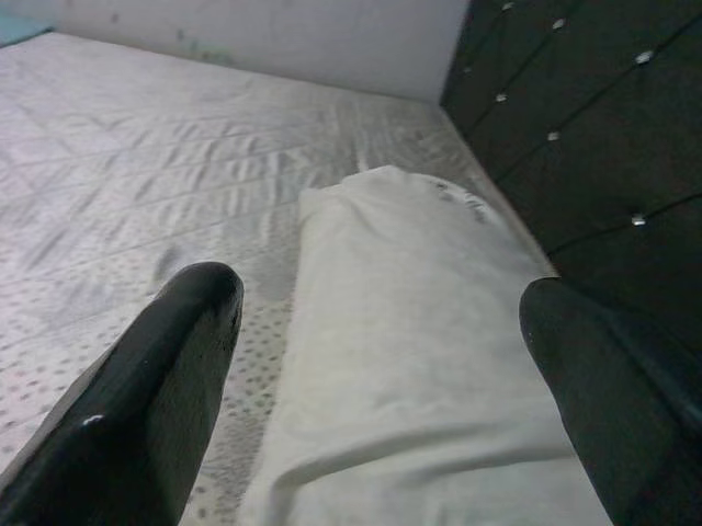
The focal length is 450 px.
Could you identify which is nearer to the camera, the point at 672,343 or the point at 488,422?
the point at 672,343

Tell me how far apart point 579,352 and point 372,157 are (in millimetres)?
1031

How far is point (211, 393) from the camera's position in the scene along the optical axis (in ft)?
0.28

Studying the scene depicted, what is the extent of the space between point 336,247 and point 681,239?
452 millimetres

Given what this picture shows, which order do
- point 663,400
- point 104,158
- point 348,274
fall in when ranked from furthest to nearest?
point 104,158 → point 348,274 → point 663,400

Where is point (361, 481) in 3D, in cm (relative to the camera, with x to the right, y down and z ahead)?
(0.1, 14.7, 30.3)

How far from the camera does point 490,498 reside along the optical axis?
302 mm

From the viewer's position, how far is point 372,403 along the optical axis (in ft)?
1.12

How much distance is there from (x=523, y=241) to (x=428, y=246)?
0.46 metres

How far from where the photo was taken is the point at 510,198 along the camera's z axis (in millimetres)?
999

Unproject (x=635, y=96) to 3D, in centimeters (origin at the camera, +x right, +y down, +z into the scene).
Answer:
(41.9, -25.5, 68.6)

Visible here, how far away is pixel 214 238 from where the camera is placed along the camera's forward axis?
0.70 meters

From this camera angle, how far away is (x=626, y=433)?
0.07m

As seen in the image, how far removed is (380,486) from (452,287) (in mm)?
206

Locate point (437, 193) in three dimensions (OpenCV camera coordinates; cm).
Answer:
(11.3, -10.4, 66.1)

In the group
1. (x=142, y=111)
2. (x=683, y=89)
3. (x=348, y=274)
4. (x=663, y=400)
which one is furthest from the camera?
(x=142, y=111)

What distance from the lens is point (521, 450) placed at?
0.32m

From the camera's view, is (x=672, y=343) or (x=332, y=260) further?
(x=332, y=260)

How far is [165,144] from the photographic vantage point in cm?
90.8

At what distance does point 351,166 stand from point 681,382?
0.98 metres

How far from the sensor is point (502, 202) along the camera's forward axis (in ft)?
3.33

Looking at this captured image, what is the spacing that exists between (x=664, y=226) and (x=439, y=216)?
0.31 metres

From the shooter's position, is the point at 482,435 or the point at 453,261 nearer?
the point at 482,435
